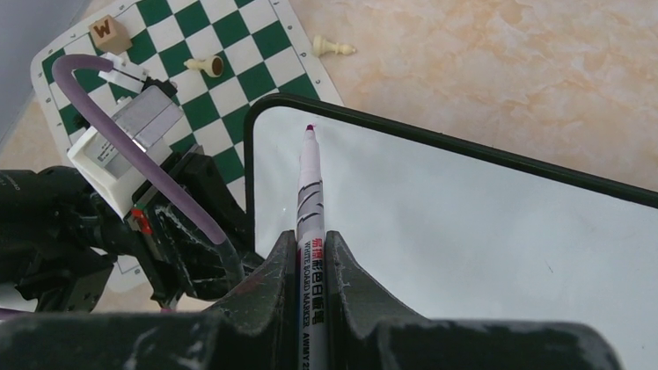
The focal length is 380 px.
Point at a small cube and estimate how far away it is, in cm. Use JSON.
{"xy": [108, 32], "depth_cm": 43.8}
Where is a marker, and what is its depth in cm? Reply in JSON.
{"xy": [315, 360], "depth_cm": 9.0}
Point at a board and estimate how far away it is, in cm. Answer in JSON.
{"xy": [199, 15], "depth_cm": 45.5}
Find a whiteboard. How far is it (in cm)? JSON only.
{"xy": [488, 242], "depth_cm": 19.5}
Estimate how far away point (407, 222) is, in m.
0.201
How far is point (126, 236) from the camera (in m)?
0.251
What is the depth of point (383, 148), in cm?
17.3
